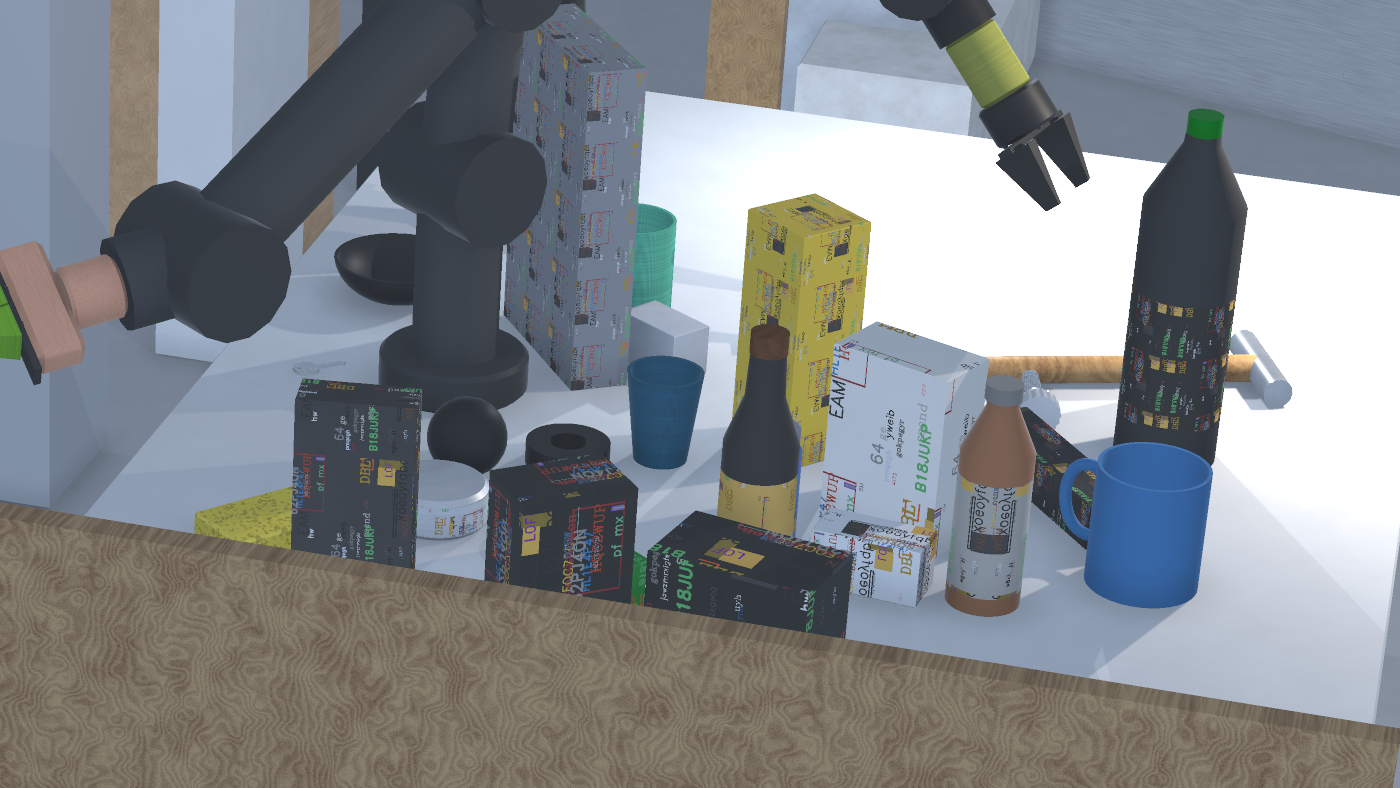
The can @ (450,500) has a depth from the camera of 3.20 m.
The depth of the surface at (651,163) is 4.00 m.
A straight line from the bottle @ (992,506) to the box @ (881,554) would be 0.10 m long.
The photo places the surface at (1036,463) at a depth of 3.33 m.
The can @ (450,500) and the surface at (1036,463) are 0.50 m apart.
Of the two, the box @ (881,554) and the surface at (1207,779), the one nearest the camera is the surface at (1207,779).
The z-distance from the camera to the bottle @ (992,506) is 3.12 m.
